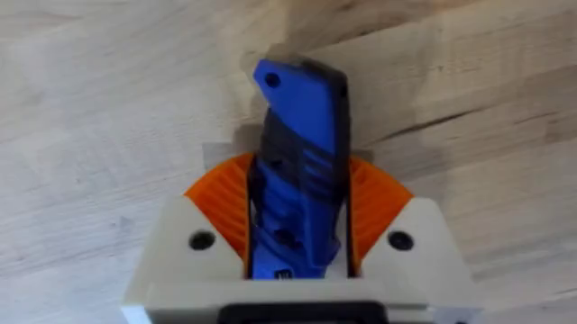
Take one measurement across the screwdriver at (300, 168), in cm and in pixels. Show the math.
Physical size ≈ 4.9 cm
Opposite edges: (255, 168), (348, 170)
Size in pixels = √((348 - 255)² + (170 - 168)²) = 93 px
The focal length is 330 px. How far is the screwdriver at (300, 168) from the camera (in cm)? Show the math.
Distance from the camera = focal length · physical size / size in pixels = 330 · 4.9 / 93 = 17.4 cm
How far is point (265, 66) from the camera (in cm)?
16.5
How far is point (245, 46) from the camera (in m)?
0.166
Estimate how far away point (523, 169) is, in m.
0.203
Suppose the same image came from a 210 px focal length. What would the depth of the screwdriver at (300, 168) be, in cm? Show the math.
Distance from the camera = focal length · physical size / size in pixels = 210 · 4.9 / 93 = 11.1 cm
